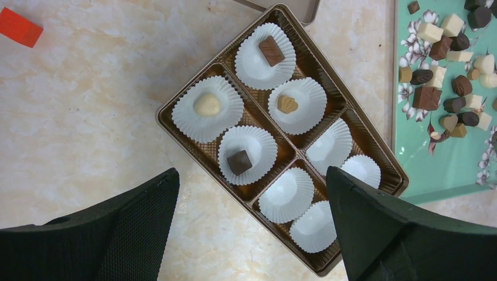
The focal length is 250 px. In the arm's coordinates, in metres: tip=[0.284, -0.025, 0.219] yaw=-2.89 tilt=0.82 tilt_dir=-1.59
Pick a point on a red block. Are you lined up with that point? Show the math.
Red block: pixel (20, 27)
Spot straight below the gripper: (213, 143)
Gap right in the image ≈ -0.193 m
Gap up in the image ≈ 0.124 m
Image right, in the arm's axes = (cos(yaw), sin(yaw)) = (cos(-2.89), sin(-2.89)) = (-0.969, -0.249)
Image up, in the arm's axes = (-sin(yaw), cos(yaw)) = (0.249, -0.969)
Move = gap right * image right + gap up * image up = -0.193 * (-0.969, -0.249) + 0.124 * (0.249, -0.969) = (0.218, -0.072) m
Target = tip + move = (0.284, -0.025) + (0.218, -0.072) = (0.502, -0.097) m
Distance to move = sqrt(0.218^2 + (-0.072)^2) = 0.230 m
Lined up (within 0.02 m)? 0.230 >= 0.02, so no
